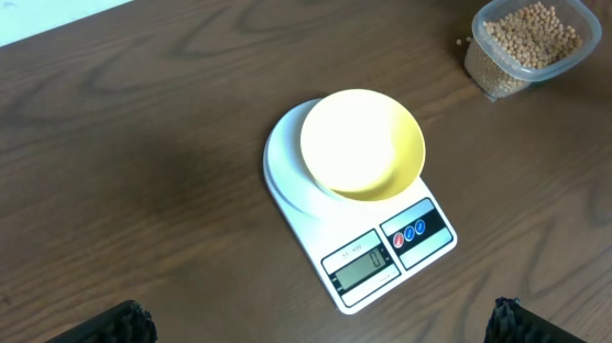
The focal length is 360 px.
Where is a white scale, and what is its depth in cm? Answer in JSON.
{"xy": [370, 242], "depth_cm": 37.0}
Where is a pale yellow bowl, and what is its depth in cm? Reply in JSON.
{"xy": [362, 144], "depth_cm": 38.5}
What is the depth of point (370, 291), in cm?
35.8
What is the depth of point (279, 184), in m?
0.368
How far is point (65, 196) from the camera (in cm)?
37.2
